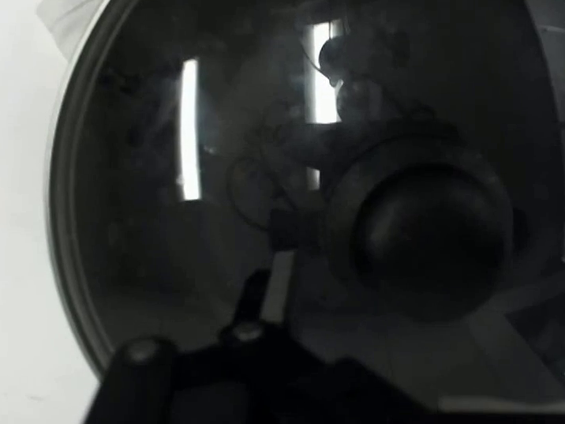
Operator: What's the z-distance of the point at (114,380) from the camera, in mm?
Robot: 103mm.
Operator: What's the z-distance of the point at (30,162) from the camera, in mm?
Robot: 318mm.
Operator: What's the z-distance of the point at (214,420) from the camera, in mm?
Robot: 114mm.
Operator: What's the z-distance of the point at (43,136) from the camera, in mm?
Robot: 316mm.
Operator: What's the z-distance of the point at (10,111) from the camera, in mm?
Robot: 314mm.
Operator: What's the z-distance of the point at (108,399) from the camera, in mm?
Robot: 98mm.
